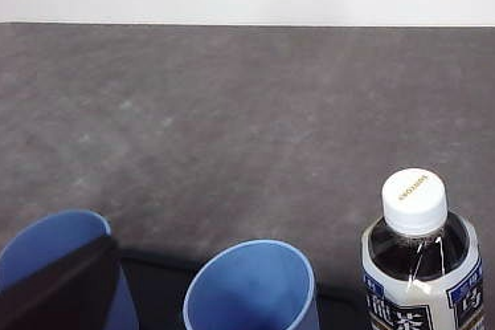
<question>how much left or right till im lined up with the blue cup at (249, 305)
Answer in a sentence.</question>
<answer>That's 5.2 cm left.</answer>
<question>Point the gripper at the bottle at (422, 265): going by the camera picture, up or down? Answer in a sentence.</question>
<answer>Move down in the image.</answer>
<question>To grab the bottle at (422, 265), do I steer left or right? Answer in a sentence.</question>
<answer>Pretty sure it's right.</answer>
<question>How far should I advance the hand so its fingertips are level with the blue cup at (249, 305)? Tell me briefly.</question>
<answer>Close to 23.8 cm.</answer>
<question>Tool tip moves 30 cm along its heading. Still short of the bottle at (422, 265) afterwards?</question>
<answer>no</answer>
<question>up or down in the picture so the gripper points at the blue cup at (249, 305)
Tell me briefly.</question>
<answer>Down in the wrist-cam view.</answer>
